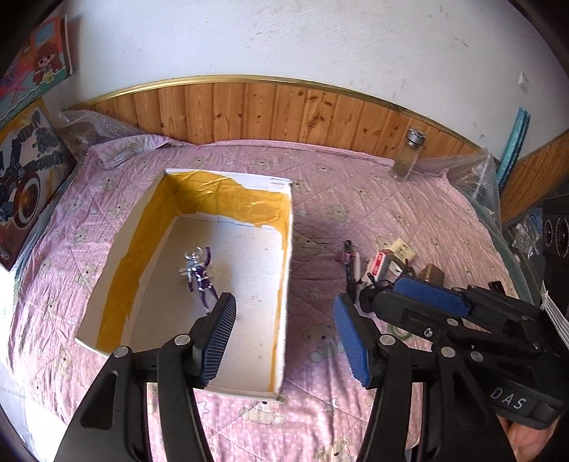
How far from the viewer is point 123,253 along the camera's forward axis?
24.8cm

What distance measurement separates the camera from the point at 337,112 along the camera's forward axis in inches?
23.01

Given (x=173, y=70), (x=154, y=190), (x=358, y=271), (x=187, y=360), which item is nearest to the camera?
(x=187, y=360)

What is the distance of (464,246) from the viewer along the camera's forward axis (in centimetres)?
49.1

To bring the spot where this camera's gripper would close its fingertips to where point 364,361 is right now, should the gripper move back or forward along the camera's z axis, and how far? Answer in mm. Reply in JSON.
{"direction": "back", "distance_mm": 59}

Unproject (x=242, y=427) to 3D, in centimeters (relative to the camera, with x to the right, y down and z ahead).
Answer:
(-5.5, 24.4, 20.5)

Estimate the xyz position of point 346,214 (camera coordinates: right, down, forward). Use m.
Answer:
(0.146, -0.062, 0.494)

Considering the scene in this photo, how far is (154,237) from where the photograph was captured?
333 mm

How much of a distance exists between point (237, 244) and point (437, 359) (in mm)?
370

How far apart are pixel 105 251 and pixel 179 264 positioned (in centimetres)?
18.6

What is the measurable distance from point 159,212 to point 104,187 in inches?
11.82

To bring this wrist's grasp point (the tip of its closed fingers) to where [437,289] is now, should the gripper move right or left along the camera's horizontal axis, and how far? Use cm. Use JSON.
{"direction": "right", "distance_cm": 10.9}

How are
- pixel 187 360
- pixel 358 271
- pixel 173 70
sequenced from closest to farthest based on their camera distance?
pixel 187 360 → pixel 358 271 → pixel 173 70

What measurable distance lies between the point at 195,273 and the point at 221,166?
14.14 inches

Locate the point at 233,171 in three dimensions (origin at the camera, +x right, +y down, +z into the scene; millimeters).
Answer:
(-136, -185, 547)

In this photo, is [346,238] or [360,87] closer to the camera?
[346,238]

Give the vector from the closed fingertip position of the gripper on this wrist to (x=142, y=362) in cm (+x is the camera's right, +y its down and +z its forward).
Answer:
(-5.7, 1.4, -6.6)

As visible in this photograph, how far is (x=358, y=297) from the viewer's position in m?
0.351

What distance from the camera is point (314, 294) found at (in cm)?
35.2

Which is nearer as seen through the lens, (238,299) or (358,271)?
(238,299)

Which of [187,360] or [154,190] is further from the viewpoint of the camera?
[154,190]

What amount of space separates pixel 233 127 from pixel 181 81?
23.3cm

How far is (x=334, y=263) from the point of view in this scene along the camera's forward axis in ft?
1.310

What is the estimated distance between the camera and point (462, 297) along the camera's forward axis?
11.1 cm

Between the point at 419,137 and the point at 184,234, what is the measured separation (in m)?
0.703

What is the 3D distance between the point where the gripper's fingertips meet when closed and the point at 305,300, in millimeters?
225

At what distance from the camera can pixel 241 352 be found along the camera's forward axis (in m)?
0.277
